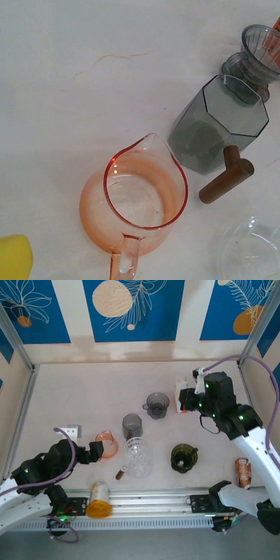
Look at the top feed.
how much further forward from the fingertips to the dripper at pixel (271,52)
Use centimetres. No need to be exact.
approximately 38 centimetres
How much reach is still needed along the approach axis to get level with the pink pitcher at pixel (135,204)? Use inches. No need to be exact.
approximately 7 inches
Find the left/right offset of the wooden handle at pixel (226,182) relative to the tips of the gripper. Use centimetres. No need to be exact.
7 centimetres to the right
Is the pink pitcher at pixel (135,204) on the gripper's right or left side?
left
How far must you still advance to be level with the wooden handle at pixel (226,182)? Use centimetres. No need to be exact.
approximately 16 centimetres
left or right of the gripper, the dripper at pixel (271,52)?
right
